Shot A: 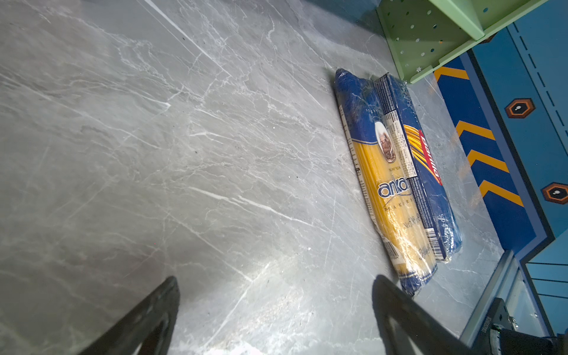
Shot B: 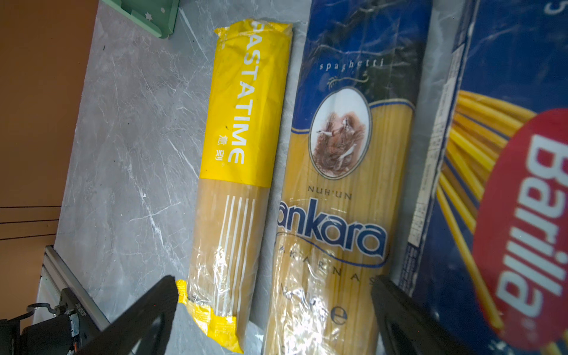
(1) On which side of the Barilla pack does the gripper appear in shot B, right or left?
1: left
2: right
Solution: 1
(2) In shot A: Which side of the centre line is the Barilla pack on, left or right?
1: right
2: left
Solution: 1
